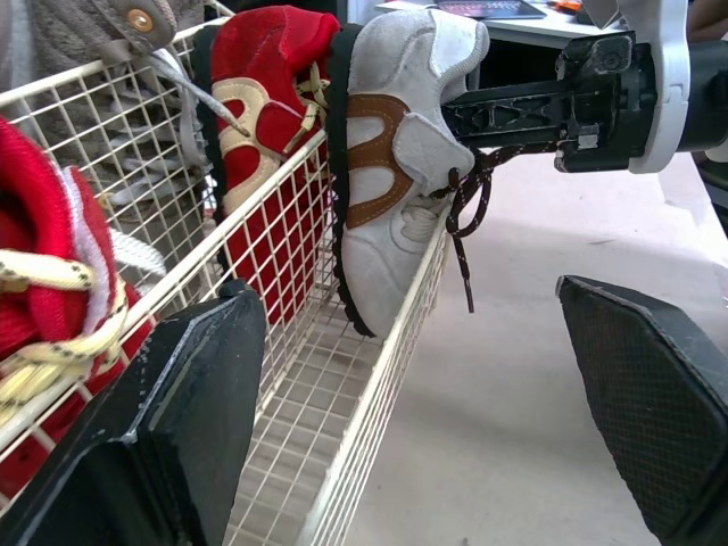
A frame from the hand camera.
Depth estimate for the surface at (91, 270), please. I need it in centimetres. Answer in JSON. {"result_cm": 9.6}
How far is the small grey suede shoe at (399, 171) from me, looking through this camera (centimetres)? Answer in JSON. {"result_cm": 20.5}
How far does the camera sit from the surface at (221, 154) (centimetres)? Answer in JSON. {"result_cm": 22.4}
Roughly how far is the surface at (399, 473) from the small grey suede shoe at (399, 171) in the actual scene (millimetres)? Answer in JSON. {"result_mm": 153}
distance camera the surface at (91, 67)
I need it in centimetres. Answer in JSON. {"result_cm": 17.1}
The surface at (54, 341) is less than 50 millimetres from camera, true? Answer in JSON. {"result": false}
